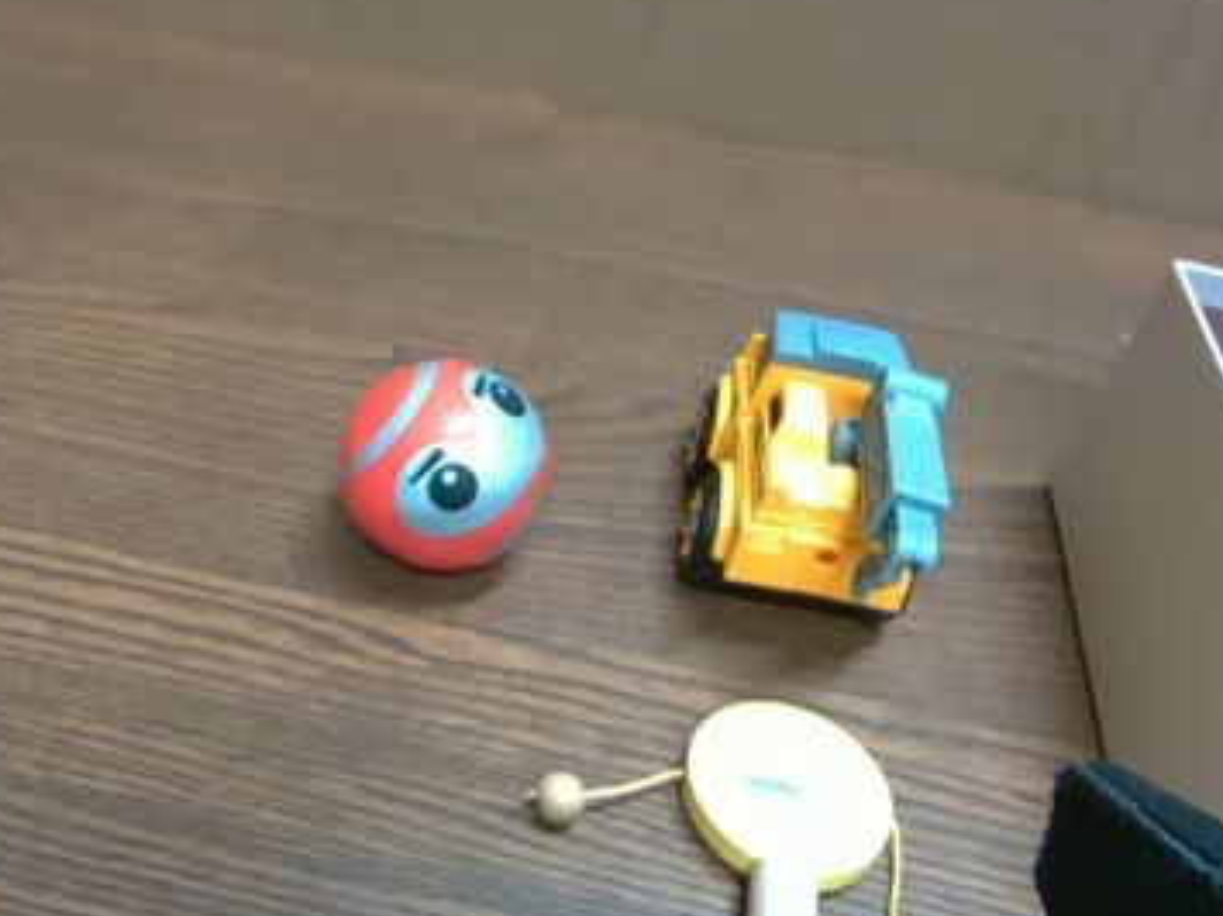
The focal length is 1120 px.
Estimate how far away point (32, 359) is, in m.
0.378
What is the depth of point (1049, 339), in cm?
47.5
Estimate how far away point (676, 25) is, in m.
0.575
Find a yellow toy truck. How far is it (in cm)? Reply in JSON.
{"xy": [814, 521], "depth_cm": 29.1}
